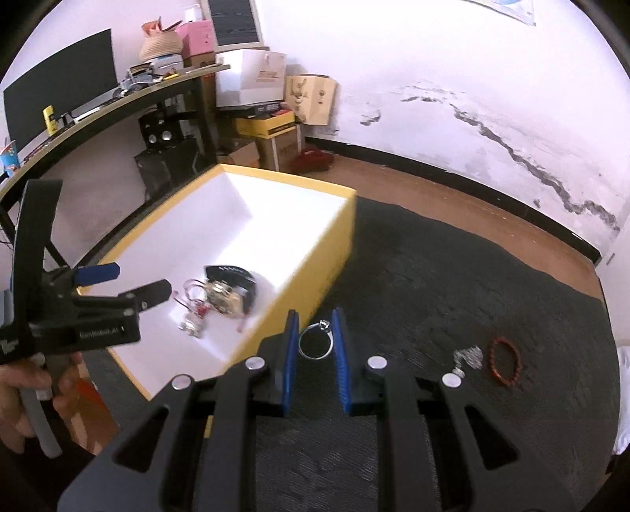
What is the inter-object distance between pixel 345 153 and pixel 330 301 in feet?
5.039

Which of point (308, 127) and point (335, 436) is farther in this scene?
point (308, 127)

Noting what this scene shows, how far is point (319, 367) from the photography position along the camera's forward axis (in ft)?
0.816

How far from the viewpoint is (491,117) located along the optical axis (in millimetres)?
913

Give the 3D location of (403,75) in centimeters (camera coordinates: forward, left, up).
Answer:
(103.3, -50.6, 105.6)

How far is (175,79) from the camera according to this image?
564 mm

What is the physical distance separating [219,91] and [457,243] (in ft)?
4.514

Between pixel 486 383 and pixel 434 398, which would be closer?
pixel 434 398

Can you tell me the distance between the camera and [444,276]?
32.7cm

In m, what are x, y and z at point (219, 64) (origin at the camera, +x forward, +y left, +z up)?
(0.680, 0.388, 0.777)

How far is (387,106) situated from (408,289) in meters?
1.370

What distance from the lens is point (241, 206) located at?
42.2cm

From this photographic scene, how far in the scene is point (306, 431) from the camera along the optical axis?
199 mm

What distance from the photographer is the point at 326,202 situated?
315 mm

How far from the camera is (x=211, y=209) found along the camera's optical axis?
383 mm

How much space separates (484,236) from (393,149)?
79.8 cm

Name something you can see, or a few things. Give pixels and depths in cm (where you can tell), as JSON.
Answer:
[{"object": "dark mat", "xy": [453, 283], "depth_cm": 31.7}, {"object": "red bead bracelet", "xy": [506, 362]}, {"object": "silver ring", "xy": [315, 340]}, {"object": "desk", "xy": [131, 100]}]

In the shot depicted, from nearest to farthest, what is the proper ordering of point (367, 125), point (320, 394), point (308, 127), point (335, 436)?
point (335, 436)
point (320, 394)
point (367, 125)
point (308, 127)
